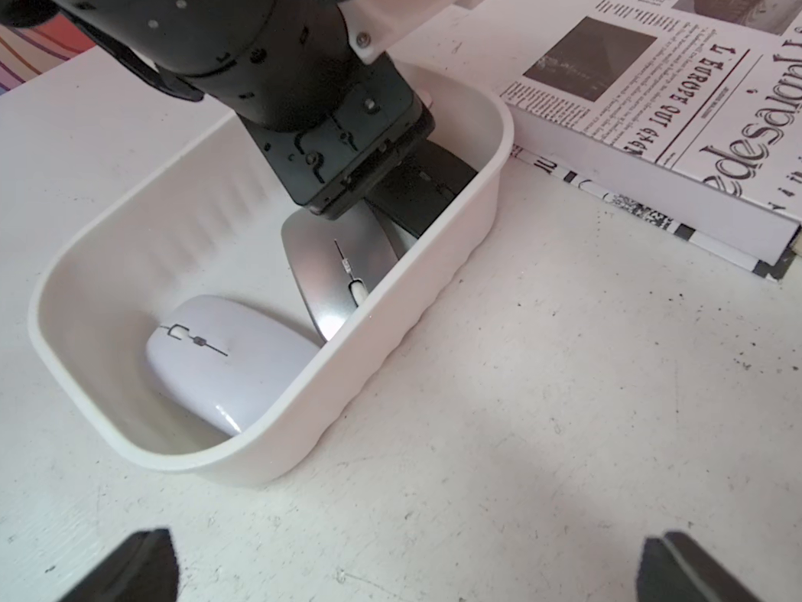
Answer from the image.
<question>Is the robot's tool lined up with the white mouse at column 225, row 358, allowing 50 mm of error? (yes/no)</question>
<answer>No.</answer>
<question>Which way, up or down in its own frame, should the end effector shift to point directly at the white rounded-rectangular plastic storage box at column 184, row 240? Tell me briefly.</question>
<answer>It's down.</answer>
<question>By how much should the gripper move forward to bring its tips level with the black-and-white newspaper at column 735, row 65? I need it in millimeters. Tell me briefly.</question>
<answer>273 mm.</answer>
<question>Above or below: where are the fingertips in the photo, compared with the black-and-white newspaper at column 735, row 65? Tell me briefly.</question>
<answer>The fingertips appear below the black-and-white newspaper at column 735, row 65 in the photo.</answer>
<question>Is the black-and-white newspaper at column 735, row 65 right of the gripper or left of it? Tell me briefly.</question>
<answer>Right, as far as I can tell.</answer>
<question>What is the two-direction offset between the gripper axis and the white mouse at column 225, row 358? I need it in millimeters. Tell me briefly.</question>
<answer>Shift 101 mm to the left and 69 mm down.</answer>
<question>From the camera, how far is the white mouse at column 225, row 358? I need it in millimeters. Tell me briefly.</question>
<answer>About 265 mm.</answer>
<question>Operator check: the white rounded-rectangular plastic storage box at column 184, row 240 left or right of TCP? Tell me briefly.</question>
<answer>Pretty sure it's left.</answer>
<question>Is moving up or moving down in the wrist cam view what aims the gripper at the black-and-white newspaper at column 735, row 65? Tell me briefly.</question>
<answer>That's a move up.</answer>
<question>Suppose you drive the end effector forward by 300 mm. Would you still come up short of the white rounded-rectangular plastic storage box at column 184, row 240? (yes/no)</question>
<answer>No.</answer>
